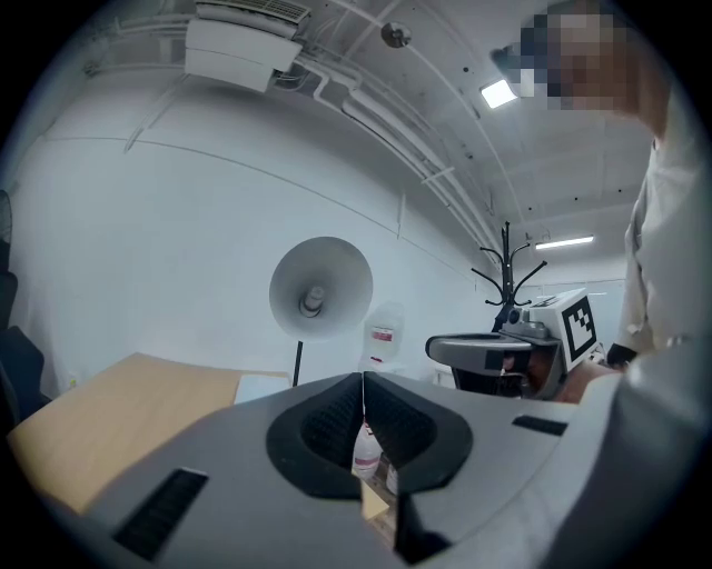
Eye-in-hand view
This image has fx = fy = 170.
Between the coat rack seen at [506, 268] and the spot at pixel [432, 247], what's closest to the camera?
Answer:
coat rack seen at [506, 268]
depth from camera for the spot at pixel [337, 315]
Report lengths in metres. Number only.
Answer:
0.298
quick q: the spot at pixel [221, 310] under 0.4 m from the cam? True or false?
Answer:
False
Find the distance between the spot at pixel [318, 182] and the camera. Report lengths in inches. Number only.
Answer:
50.7
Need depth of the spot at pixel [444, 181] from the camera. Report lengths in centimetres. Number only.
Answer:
166.3
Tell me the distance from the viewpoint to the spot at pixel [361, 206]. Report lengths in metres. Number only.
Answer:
1.522
